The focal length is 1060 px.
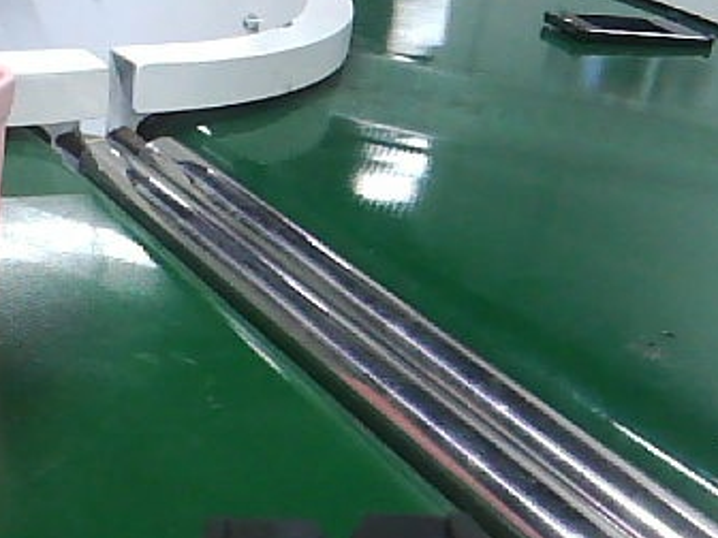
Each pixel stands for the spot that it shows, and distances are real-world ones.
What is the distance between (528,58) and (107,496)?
73.7 centimetres

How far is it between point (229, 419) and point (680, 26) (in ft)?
3.092

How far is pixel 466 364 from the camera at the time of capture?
471 mm

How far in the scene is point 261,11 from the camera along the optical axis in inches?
39.84

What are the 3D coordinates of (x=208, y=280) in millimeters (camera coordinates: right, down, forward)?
(-73, 6, 510)

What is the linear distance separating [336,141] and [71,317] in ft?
0.981

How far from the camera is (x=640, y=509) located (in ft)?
1.295

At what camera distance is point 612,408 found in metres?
0.456

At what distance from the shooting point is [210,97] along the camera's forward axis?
69.6 centimetres

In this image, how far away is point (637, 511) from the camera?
1.294ft

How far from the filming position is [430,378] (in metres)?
0.454

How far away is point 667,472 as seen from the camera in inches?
16.45

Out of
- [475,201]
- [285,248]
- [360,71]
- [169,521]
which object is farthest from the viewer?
[360,71]

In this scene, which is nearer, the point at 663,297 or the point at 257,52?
the point at 663,297

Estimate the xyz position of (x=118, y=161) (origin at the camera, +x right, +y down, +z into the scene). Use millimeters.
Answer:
(-141, -63, 622)

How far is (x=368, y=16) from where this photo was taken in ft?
3.479

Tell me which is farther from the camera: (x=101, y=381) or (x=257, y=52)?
(x=257, y=52)

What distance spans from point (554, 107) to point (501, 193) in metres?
0.217

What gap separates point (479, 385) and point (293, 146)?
290 millimetres

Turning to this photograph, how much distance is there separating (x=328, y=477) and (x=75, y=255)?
196mm

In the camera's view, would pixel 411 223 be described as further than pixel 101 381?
Yes

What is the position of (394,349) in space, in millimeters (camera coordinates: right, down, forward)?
(16, 36, 472)

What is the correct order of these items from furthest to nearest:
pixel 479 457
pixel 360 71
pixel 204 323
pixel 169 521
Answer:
pixel 360 71, pixel 204 323, pixel 479 457, pixel 169 521
